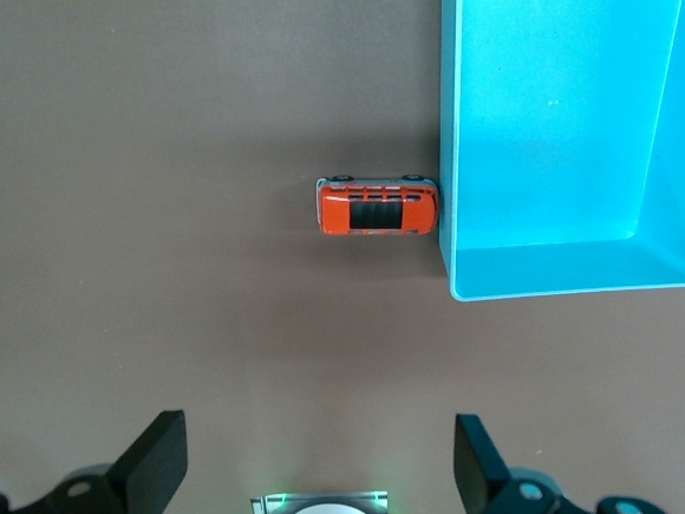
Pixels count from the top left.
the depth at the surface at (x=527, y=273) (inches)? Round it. Roughly 18 in.
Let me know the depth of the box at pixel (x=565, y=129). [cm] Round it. Roughly 45 cm.
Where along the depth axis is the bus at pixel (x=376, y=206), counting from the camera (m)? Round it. Roughly 0.43 m.
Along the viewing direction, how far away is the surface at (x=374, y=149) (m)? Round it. Roughly 0.46 m.
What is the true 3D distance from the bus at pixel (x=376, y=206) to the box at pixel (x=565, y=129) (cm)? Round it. Roughly 21 cm.
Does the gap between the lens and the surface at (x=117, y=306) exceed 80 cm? No.
